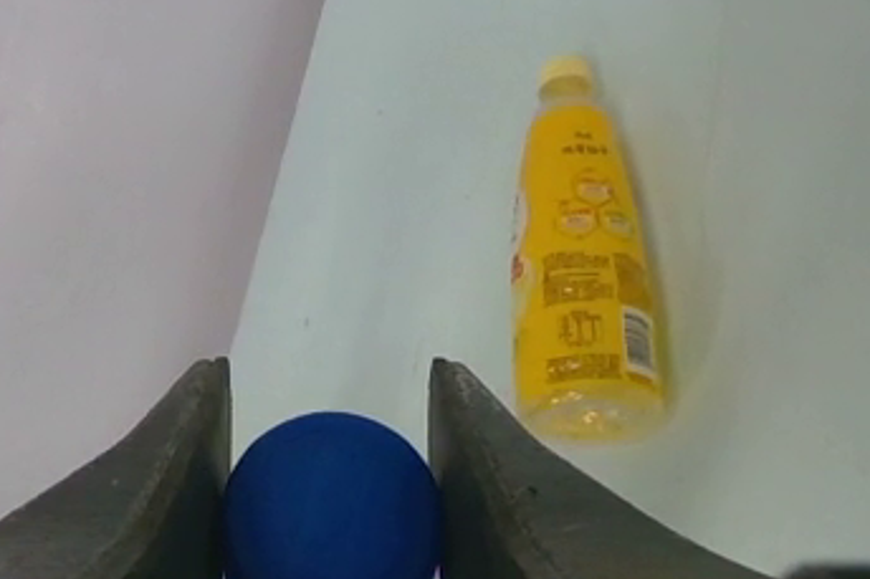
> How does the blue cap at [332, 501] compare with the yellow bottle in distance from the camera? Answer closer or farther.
closer
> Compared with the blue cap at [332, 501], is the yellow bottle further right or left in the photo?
right
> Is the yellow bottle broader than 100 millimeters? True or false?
False.
